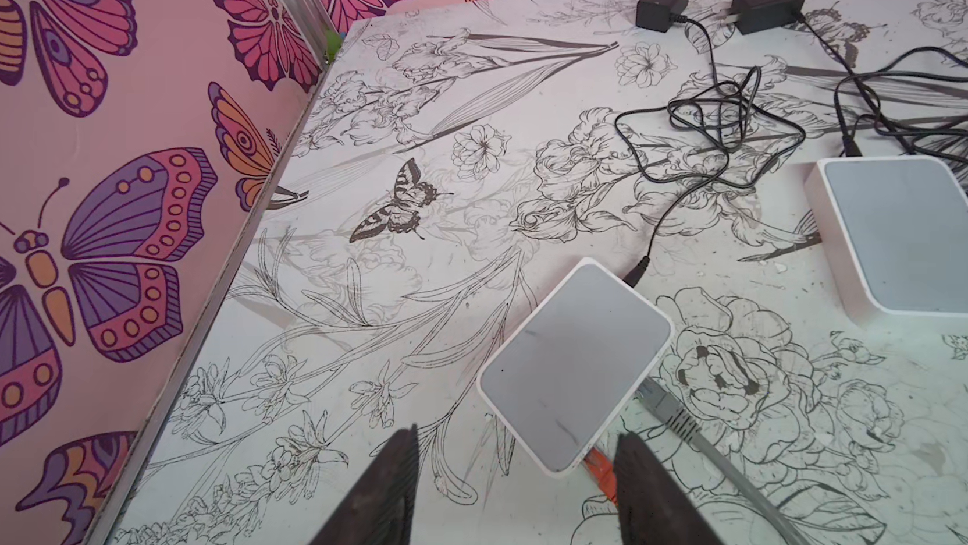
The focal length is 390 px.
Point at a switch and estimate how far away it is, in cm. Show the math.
Pixel: (573, 367)
Edges: (511, 434), (640, 295)
Size in the image = √((640 − 511)² + (434 − 295)²) = 190 px
True size ≈ 10.2 cm
Depth = focal length × true size ÷ size in the image = 390 × 10.2 ÷ 190 = 20.9 cm
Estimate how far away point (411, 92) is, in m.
0.42
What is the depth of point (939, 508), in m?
0.18
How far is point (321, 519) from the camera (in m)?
0.22
